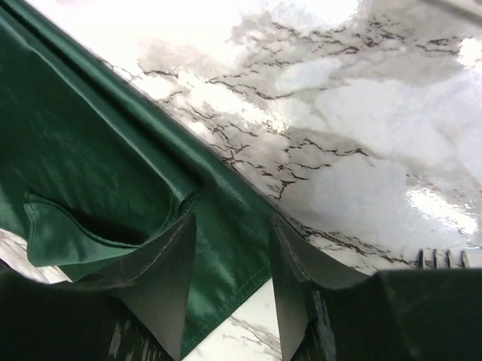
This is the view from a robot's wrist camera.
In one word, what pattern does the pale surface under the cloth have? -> Marbled
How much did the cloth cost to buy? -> The photo doesn't show what the cloth cost.
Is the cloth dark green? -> Yes, it is.
How far sideways must you move the gripper to be aligned with the napkin near <91, 150>? Reply in plain English. -> Just about 10.1 centimeters left.
From the fingertips, how far forward (along the gripper axis) is the napkin near <91, 150>? Reply in plain English. -> The napkin near <91, 150> is 7.1 centimeters ahead.
